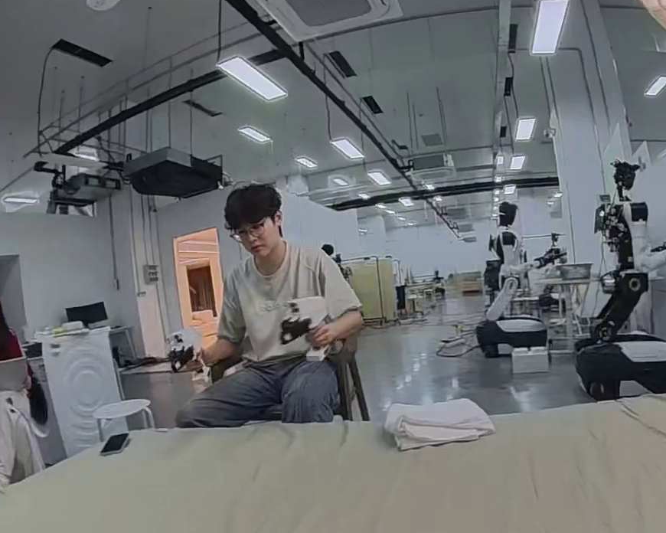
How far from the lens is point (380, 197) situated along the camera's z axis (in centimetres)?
807.0

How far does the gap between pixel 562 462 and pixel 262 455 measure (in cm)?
70.7

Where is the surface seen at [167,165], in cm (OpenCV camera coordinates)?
(-277.2, -176.1, 699.7)

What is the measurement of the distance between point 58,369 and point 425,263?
6176 mm

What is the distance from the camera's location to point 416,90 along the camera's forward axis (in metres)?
8.034

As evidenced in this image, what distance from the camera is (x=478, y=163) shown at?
7878 millimetres

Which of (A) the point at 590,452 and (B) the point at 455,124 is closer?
(A) the point at 590,452

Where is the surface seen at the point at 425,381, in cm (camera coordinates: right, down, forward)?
(79.2, 99.0, 360.5)

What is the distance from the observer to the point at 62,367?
2.443 meters

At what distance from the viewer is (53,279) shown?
6844 millimetres

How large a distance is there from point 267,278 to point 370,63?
22.720ft

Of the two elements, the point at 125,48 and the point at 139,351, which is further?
the point at 139,351

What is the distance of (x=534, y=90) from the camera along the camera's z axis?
257.73 inches

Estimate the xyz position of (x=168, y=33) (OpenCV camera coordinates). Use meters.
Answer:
(-2.517, -3.538, 5.811)

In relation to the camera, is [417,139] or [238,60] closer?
[238,60]

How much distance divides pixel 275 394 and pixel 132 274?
6.967 meters

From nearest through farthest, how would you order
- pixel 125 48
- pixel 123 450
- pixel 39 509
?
pixel 39 509
pixel 123 450
pixel 125 48

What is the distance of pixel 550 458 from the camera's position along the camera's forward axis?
28.38 inches

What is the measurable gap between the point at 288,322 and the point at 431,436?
795 mm

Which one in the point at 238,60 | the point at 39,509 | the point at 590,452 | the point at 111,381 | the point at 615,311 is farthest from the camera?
the point at 238,60

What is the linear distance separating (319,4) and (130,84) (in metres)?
4.957

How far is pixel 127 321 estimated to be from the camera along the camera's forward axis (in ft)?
25.062

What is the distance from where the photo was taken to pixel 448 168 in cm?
806.8
